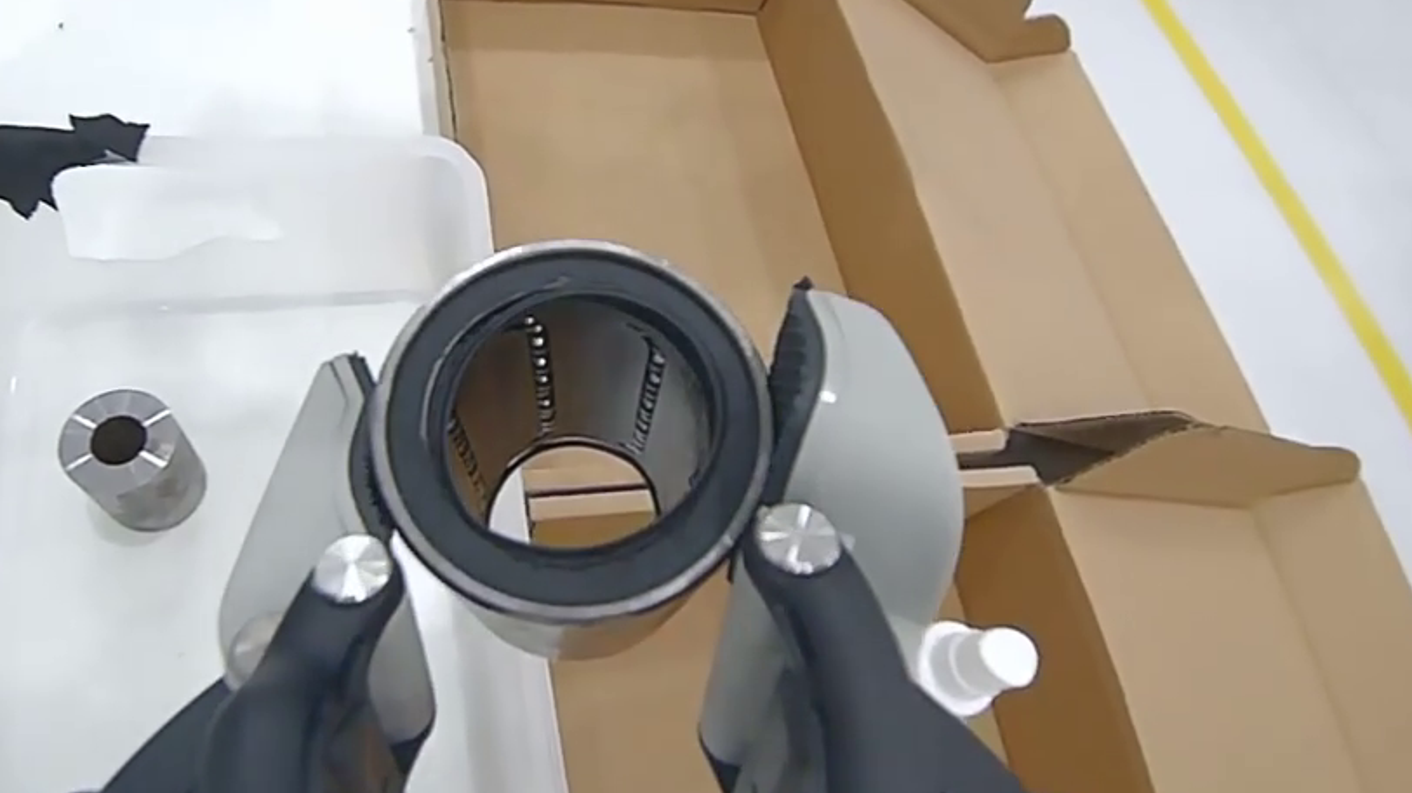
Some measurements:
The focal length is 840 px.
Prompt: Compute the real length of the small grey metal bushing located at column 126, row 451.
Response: Roughly 5.7 cm.

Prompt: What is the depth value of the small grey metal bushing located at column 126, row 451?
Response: Roughly 29.5 cm.

